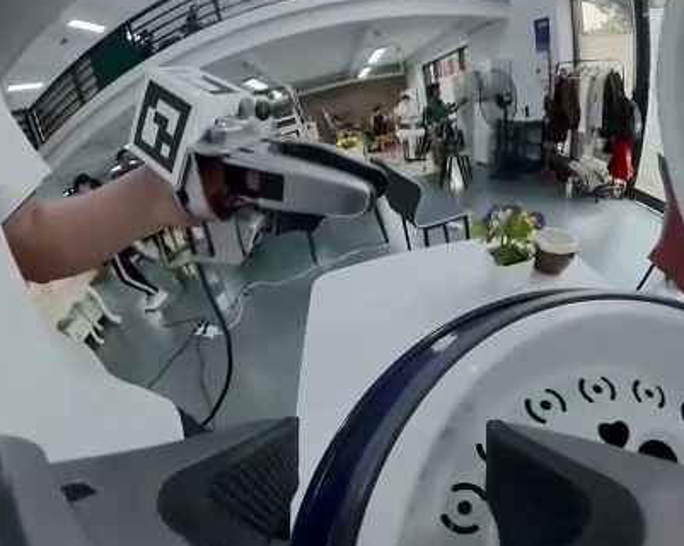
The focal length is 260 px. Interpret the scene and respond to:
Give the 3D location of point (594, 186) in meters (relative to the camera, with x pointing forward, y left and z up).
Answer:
(1.905, -2.624, 1.015)

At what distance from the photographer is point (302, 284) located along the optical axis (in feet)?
6.862

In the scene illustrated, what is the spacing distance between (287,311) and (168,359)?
1.063 metres

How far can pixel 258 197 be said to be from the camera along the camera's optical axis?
0.627 feet

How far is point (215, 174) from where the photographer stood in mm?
186

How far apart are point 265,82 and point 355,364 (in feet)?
19.973

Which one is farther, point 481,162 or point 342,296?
point 481,162

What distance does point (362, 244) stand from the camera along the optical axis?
2.336 m

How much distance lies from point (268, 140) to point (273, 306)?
1.842 m

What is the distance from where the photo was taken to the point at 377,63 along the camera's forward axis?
465.1cm

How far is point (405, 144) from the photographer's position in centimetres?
498.1

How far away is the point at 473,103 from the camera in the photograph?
3.452 metres

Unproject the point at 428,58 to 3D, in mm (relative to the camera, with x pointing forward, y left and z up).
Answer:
(4405, -1604, 4552)

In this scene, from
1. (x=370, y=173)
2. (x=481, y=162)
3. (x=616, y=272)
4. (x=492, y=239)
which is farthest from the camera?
(x=481, y=162)

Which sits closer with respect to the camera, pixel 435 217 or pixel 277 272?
pixel 435 217

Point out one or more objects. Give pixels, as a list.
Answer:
- tray (647, 384)

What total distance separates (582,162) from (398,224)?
7.431 ft

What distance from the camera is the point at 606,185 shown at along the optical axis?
1823mm
